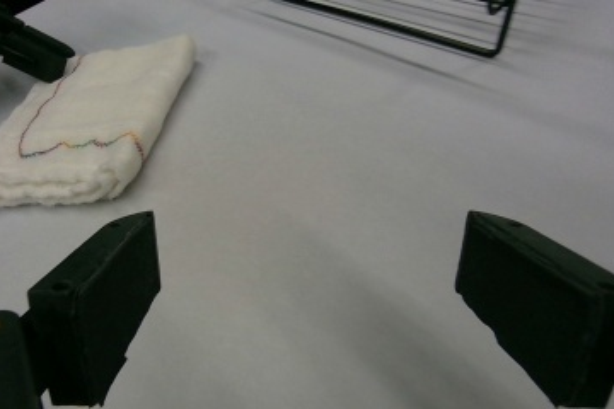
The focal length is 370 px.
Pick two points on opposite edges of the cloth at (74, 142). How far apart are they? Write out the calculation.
Physical size ≈ 15.4 cm
Edge pixels: (15, 205), (175, 37)
Size in the image = √((175 − 15)² + (205 − 37)²) = 232 px
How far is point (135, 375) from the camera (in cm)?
14.9
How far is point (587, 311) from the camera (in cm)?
6.2
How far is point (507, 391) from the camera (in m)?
0.120
